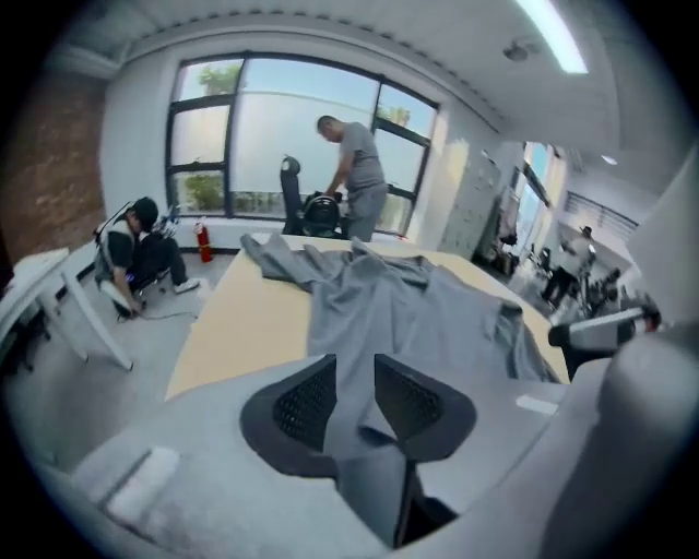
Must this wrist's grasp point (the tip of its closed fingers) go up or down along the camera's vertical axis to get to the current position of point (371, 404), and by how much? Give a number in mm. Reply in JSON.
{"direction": "down", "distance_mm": 74}

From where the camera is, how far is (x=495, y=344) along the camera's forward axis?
0.237 m

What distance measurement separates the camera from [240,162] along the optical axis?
1.506 m

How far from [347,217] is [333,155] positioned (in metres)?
1.104

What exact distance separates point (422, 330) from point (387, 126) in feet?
8.136

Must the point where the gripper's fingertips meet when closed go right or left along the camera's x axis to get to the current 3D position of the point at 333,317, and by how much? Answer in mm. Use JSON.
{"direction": "left", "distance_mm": 35}

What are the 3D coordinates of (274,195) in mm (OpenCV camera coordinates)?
(-970, -1005, 1851)

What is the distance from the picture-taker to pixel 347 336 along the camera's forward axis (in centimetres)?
20.9

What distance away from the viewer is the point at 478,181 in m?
1.594

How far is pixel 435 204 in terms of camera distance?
75.61 inches

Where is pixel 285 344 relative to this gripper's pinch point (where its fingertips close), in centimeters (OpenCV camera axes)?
(-9.4, 3.7, 8.7)

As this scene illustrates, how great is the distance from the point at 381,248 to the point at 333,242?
189mm

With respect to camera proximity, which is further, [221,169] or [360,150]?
[221,169]

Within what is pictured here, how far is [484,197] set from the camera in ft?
5.673

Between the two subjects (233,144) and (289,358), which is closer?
(289,358)

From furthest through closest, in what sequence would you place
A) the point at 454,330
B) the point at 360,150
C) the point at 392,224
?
the point at 392,224 > the point at 360,150 > the point at 454,330

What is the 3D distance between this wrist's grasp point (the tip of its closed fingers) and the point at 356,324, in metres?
0.125

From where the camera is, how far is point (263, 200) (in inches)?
72.50

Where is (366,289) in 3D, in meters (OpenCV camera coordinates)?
(0.030, 0.029, 0.324)

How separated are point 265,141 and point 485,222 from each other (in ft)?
10.178

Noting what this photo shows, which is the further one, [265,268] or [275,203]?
[275,203]

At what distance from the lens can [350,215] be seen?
1.327m

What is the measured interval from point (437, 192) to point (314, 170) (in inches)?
62.79

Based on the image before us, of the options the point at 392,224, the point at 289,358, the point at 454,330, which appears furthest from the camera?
the point at 392,224

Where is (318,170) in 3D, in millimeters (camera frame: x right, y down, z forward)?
(-413, -1305, 1828)

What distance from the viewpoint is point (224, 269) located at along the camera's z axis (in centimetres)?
148.7

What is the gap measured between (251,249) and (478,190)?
2495 mm
